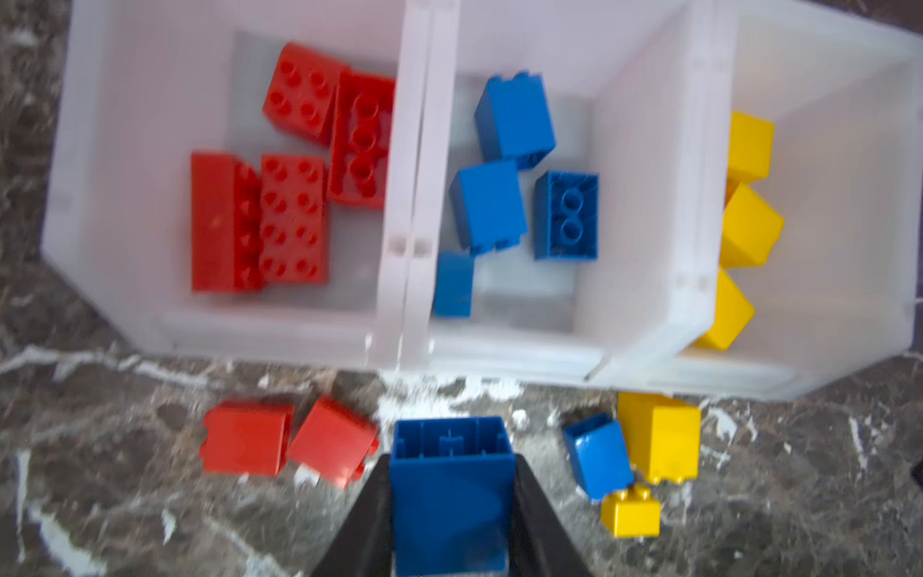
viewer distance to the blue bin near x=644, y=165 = 6.2 in
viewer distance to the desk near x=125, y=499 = 7.1 in
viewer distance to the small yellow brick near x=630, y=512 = 8.1 in
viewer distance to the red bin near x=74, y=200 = 4.3 in
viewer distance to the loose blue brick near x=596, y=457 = 7.9 in
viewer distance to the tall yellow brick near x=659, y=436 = 7.5 in
